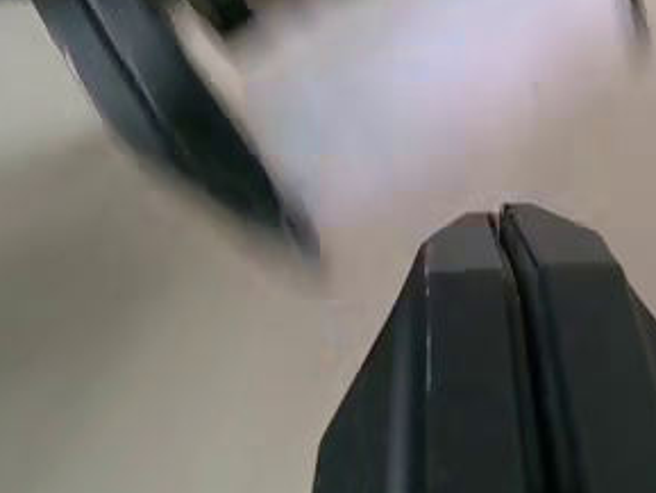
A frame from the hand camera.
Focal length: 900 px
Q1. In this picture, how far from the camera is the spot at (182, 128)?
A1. It's 13.1 cm away.

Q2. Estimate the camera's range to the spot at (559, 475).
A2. Roughly 6.0 cm from the viewpoint.

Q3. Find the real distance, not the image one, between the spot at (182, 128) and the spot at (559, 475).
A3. Somewhere around 8.6 cm.

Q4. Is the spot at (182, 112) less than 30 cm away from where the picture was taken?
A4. yes

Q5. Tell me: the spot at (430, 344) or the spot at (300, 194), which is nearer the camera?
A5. The spot at (430, 344) is nearer.

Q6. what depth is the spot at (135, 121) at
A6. Estimated at 13.6 cm.

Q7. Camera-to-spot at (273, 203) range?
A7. Depth: 12.8 cm.

